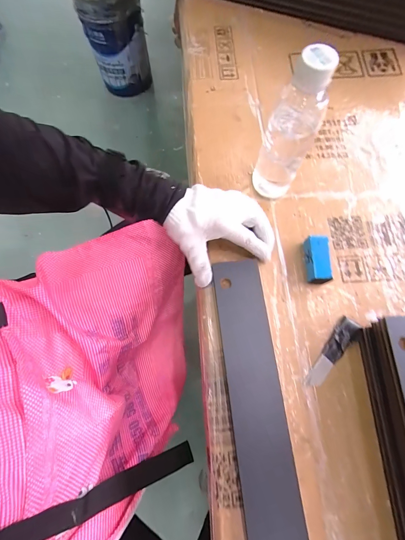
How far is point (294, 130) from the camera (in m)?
0.29
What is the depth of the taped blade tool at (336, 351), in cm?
33.2
